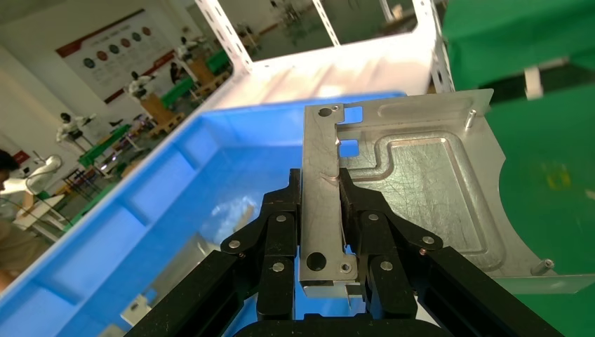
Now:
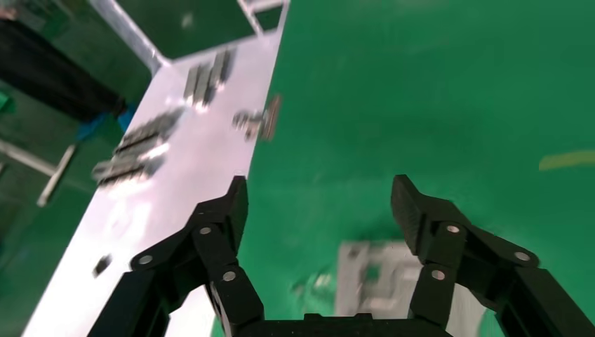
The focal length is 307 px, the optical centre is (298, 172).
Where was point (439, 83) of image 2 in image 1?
out of view
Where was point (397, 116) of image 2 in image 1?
out of view
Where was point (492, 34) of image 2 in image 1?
out of view
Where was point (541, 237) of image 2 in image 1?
out of view
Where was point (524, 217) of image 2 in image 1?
out of view
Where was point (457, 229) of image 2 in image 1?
on the gripper
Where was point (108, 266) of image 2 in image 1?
out of view
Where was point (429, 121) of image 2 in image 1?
out of view
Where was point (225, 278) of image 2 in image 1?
on the gripper
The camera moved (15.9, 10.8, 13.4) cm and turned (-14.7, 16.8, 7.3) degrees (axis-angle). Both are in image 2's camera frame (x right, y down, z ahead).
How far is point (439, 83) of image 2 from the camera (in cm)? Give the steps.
In image 1: out of view, so can't triangulate
Estimated depth: about 34.9 cm
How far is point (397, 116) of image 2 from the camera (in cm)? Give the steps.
In image 1: out of view, so can't triangulate
Estimated depth: about 34.4 cm
